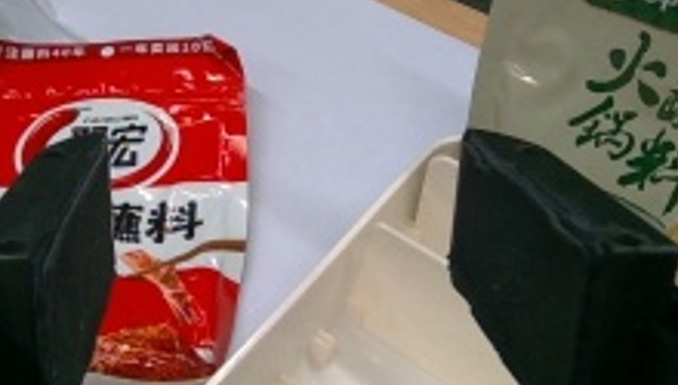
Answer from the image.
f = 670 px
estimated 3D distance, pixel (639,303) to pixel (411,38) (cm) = 40
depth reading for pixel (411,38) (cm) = 46
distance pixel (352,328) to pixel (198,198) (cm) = 10
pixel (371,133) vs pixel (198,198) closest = pixel (198,198)
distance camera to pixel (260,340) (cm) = 22
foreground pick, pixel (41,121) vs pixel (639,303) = pixel (639,303)
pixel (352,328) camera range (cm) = 29
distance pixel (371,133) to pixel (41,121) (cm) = 18
